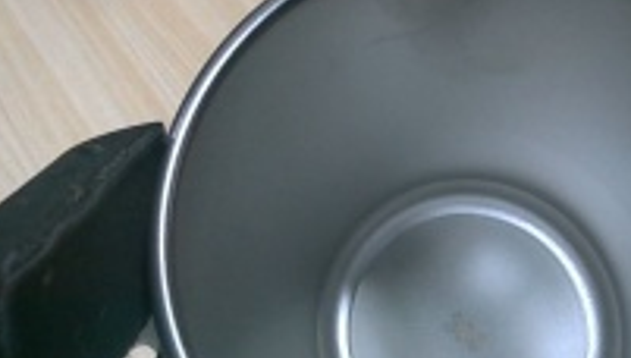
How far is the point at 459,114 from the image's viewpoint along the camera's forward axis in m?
0.11

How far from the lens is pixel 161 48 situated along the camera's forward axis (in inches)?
11.59

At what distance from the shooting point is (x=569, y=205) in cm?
10.7

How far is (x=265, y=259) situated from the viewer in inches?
4.00

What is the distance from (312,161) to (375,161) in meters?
0.01

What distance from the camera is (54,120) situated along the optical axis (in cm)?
28.7

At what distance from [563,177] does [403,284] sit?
0.03 metres

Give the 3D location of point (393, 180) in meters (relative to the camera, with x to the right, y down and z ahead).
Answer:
(0.013, 0.000, 0.113)

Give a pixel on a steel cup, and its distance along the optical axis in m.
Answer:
(488, 237), 0.114 m

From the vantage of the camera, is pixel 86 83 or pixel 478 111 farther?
pixel 86 83

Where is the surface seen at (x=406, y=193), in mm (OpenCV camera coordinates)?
(16, 2, 115)

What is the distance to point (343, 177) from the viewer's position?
10.8 cm

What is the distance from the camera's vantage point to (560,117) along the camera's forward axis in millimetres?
101

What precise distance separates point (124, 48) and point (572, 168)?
0.767 ft

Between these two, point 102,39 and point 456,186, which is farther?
point 102,39

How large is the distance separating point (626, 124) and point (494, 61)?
0.02 meters

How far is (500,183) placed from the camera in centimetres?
11.3
